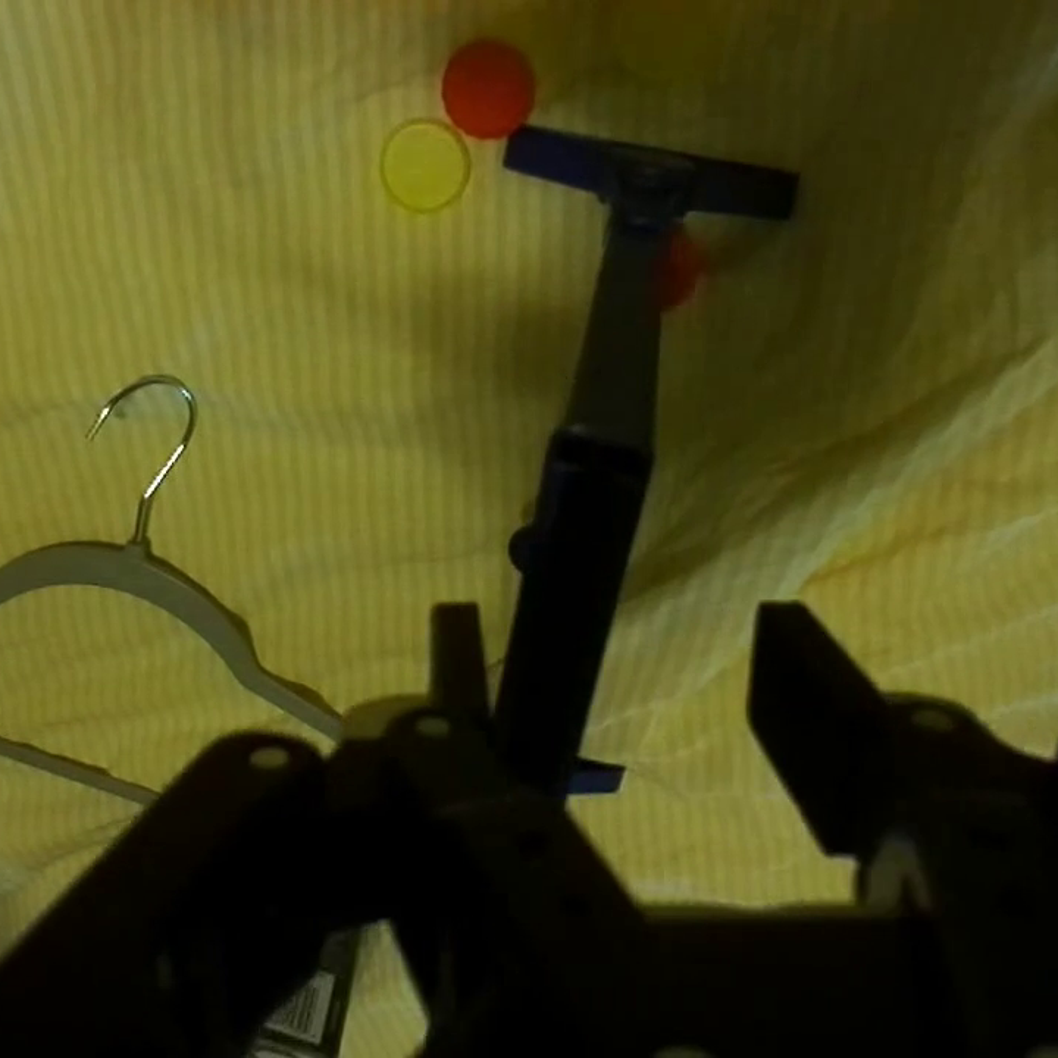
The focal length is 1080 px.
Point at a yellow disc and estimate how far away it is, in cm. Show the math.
Position in the image: (425, 165)
Opposite edges: (378, 166), (472, 166)
Size in the image = 472 - 378 = 94 px
True size ~ 3.3 cm
Depth = focal length * true size / size in the image = 1080 * 3.3 / 94 = 37.9 cm
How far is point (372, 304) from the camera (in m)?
0.407
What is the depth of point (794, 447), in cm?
38.5
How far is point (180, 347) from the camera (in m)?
0.421
